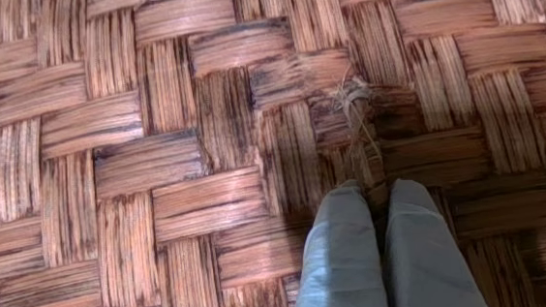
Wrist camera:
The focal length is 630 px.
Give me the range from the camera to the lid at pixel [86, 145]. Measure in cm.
About 16.8 cm.

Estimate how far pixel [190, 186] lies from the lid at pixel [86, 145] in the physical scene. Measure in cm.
About 2.9 cm.

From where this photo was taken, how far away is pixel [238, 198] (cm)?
About 16.2 cm.

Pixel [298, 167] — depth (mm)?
About 162 mm.

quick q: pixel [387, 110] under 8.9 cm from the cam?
No.

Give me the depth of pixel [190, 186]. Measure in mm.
About 163 mm.

